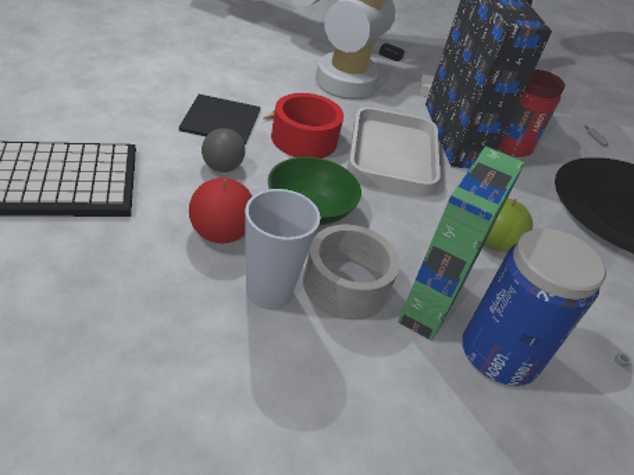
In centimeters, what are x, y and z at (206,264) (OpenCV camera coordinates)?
(-12.2, 3.0, 64.8)

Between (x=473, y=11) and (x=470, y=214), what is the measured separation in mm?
421

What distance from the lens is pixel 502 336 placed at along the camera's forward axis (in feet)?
1.851

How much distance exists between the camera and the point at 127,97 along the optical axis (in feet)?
2.815

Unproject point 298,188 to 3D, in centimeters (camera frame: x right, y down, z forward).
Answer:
(-2.5, -6.3, 75.9)

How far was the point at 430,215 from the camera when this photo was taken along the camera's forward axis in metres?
0.775

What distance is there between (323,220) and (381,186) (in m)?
0.145

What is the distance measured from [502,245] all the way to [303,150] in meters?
0.281

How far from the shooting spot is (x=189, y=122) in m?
0.827

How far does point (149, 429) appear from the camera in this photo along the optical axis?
0.501 m

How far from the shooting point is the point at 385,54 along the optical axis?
42.43 inches

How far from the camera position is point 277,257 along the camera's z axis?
553 millimetres

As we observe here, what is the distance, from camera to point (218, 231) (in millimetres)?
634

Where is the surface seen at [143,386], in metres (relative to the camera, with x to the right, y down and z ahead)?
(-0.157, 0.135, 0.529)

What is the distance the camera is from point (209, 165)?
748 millimetres
